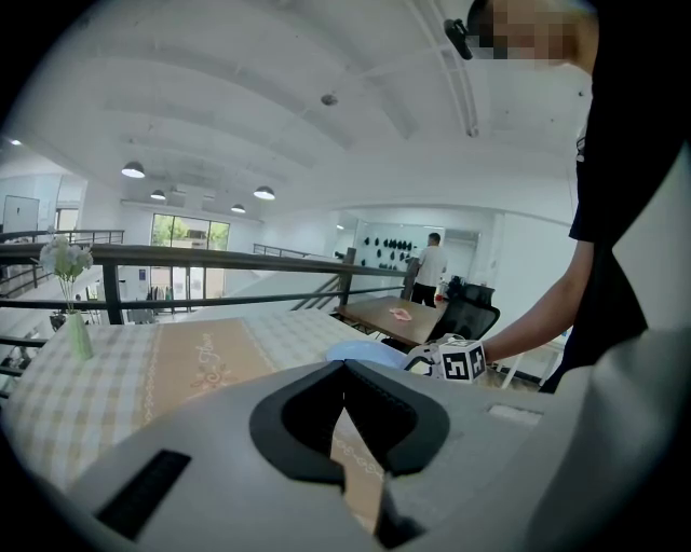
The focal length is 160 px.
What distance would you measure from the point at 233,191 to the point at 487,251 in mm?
7269

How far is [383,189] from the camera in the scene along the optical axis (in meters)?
2.797

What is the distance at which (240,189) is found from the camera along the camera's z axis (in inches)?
175.93

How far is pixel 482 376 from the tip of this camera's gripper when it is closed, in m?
0.313

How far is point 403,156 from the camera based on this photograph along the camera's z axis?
2.471 m

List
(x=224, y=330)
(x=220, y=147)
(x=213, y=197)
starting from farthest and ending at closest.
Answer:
1. (x=213, y=197)
2. (x=220, y=147)
3. (x=224, y=330)

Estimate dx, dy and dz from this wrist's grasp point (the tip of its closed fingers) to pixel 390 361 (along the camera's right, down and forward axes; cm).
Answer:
(14.4, 23.0, 39.4)

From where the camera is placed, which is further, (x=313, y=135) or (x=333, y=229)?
(x=333, y=229)

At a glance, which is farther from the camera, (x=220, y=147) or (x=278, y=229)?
(x=278, y=229)

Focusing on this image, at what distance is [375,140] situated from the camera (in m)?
2.709

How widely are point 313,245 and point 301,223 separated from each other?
2.594 feet

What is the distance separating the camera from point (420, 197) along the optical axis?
7.902 feet

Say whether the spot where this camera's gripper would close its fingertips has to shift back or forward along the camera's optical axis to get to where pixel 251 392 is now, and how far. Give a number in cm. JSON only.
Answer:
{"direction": "back", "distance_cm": 5.1}

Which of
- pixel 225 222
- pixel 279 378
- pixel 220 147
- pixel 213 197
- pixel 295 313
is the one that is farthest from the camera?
pixel 225 222

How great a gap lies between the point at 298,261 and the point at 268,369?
25.48 inches

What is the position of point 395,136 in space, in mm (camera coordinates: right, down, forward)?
(963, -2694, 2459)

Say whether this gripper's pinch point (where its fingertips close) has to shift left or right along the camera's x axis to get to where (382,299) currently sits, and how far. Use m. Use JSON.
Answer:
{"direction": "right", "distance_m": 0.381}

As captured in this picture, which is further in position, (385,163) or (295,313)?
(385,163)

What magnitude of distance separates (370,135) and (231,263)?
349.0 centimetres

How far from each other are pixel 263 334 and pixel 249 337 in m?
0.055

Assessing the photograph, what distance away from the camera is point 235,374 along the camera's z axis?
33.7 centimetres

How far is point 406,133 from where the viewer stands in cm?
222.8

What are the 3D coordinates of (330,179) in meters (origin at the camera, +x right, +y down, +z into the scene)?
(-0.332, -2.341, 3.535)

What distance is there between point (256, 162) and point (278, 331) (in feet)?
15.147

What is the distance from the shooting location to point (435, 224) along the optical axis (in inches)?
142.87

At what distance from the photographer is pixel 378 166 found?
2796mm

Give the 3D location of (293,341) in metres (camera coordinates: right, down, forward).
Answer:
(-0.190, 0.235, 0.566)
